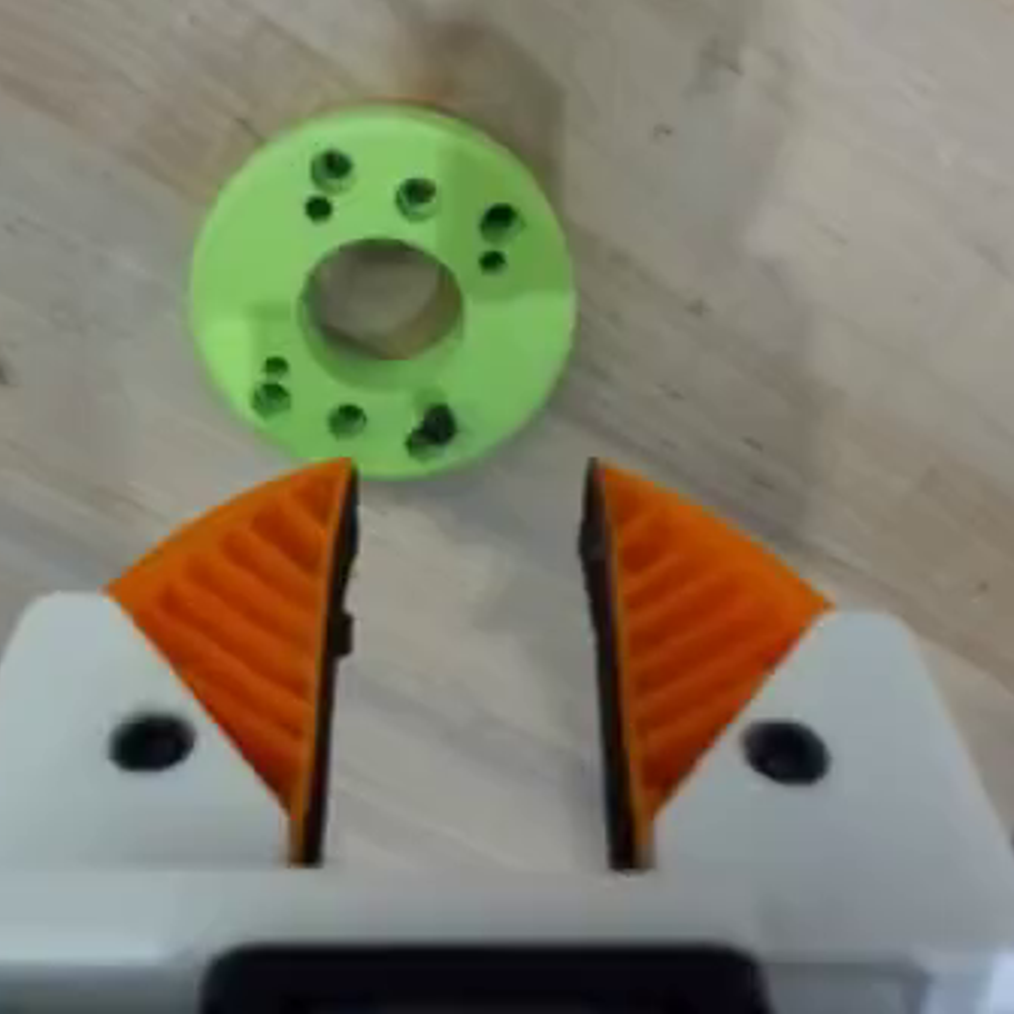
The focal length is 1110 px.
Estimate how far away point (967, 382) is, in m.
0.283
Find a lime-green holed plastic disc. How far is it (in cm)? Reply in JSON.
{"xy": [385, 171], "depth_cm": 23.7}
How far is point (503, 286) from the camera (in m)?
0.252
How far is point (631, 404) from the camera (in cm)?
28.5
